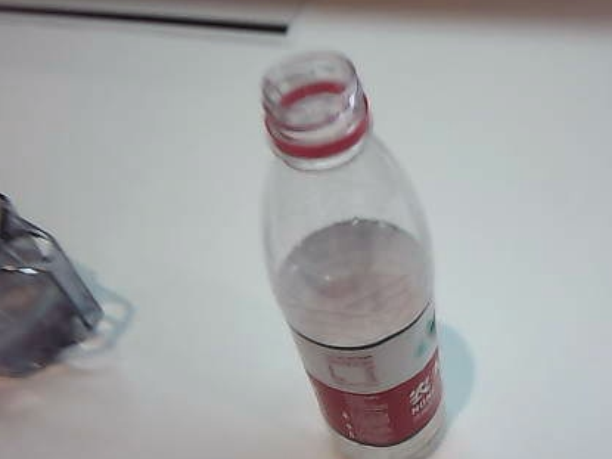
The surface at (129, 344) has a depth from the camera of 43.1 cm.
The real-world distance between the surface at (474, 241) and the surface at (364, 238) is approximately 22.3 cm.
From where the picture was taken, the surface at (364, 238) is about 22.2 cm away.
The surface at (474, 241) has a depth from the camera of 42.7 cm.
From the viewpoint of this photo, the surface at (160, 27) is 65.8 cm away.
